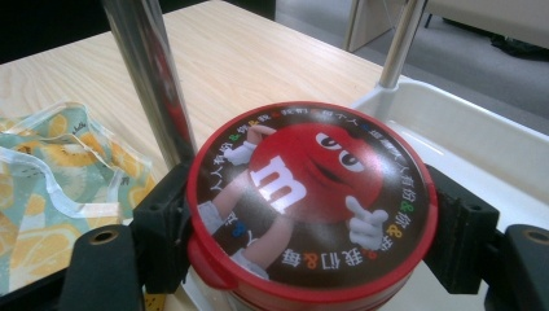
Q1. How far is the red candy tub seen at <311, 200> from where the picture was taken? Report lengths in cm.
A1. approx. 7.3 centimeters

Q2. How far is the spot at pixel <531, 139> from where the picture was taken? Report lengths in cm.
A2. approx. 17.1 centimeters

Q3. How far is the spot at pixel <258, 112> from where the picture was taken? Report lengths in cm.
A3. approx. 9.5 centimeters

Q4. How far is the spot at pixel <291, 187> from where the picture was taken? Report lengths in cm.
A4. approx. 7.5 centimeters

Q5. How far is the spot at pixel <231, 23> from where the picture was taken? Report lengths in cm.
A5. approx. 44.3 centimeters

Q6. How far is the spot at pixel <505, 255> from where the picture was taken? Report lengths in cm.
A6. approx. 6.1 centimeters

